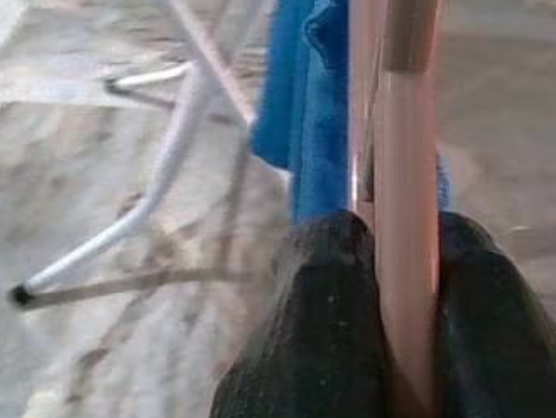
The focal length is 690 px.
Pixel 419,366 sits 65 mm from the camera.
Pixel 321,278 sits 69 mm from the camera.
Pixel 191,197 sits 1141 mm from the camera.
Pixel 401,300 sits 67 mm from the camera.
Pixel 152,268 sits 1037 mm from the camera.
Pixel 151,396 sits 890 mm from the camera.
